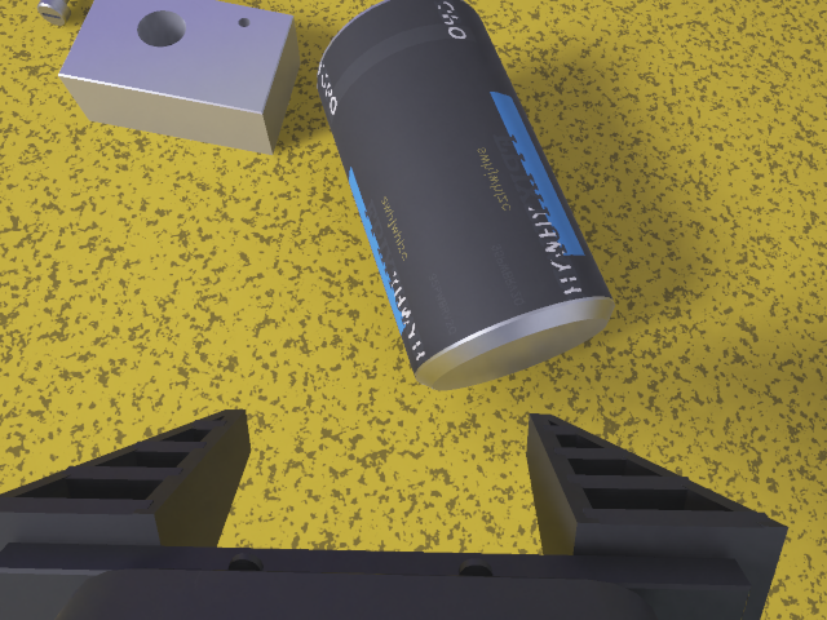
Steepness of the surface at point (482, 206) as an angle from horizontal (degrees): 7 degrees
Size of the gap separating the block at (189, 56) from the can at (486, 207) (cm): 2 cm
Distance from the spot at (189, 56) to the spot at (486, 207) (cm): 14 cm
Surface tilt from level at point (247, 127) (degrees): 90 degrees
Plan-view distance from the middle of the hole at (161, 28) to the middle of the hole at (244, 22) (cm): 3 cm
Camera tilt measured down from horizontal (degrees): 70 degrees
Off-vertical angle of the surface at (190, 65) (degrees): 90 degrees
